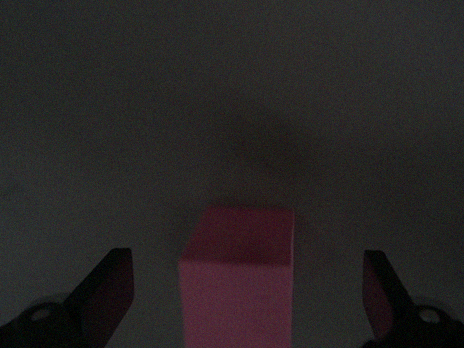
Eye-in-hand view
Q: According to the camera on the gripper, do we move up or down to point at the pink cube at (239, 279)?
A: down
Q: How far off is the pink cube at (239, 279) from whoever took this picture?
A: 20.5 cm
